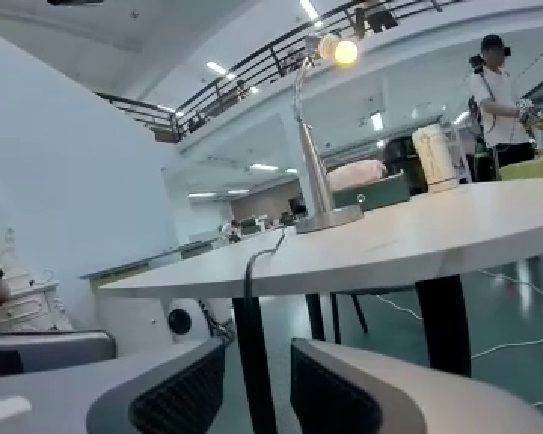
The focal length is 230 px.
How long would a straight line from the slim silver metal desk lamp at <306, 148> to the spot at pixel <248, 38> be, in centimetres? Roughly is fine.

635 centimetres

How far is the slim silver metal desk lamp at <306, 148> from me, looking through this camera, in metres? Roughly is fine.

0.48 metres

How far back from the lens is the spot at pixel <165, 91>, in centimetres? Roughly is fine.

596 centimetres

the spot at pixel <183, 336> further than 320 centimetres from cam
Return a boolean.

False

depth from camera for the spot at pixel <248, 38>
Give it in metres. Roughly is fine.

5.00 metres

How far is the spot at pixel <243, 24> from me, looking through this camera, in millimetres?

4530 millimetres

